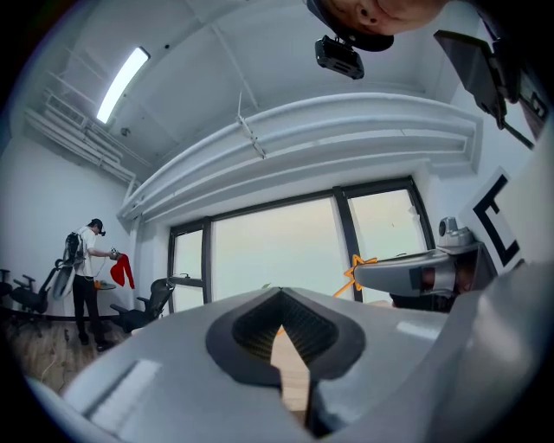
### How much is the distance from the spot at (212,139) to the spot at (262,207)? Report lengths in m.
That's roughly 0.825 m.

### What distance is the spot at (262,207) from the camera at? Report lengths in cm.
The depth is 143.0 cm.

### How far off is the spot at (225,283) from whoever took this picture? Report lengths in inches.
54.9 in from the camera.

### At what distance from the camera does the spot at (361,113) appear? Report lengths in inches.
It's roughly 25.9 in from the lens.

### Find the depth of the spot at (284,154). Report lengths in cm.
About 104.9 cm.

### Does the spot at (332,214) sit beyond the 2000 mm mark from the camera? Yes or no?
No.

